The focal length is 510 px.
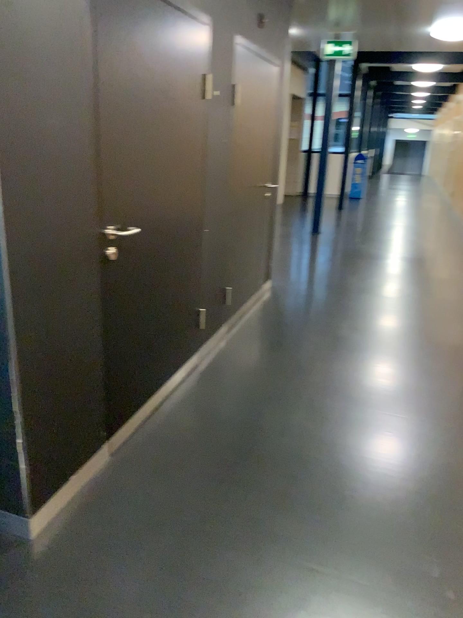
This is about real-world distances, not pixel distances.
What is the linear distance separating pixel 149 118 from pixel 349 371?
6.48 ft

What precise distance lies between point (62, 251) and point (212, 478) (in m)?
1.14

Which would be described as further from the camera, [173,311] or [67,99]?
[173,311]

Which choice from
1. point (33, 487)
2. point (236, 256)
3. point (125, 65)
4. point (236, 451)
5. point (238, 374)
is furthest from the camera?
point (236, 256)

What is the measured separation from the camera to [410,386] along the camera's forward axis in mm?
3123

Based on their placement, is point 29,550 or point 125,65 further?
point 125,65

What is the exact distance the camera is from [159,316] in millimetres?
2633

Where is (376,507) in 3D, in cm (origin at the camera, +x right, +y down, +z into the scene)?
(59, 83, 207)

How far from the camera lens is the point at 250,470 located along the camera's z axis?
7.45 ft

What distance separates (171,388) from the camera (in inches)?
114

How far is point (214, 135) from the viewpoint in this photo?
2988 mm

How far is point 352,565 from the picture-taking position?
5.85ft

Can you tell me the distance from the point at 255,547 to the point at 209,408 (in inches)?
40.0

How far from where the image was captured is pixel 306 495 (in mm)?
2127

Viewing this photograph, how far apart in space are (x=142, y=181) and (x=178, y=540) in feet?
4.82

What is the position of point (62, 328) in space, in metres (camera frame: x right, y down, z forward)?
(-0.60, 0.09, 1.83)

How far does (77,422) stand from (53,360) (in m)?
0.34

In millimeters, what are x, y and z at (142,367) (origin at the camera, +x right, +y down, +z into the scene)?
(-435, 319, 2523)

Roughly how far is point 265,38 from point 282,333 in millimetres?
2182

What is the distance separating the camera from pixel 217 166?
3.09 metres

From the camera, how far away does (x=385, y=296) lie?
479 centimetres

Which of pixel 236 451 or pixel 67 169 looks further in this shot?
pixel 236 451

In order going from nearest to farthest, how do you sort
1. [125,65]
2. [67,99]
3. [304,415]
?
1. [67,99]
2. [125,65]
3. [304,415]
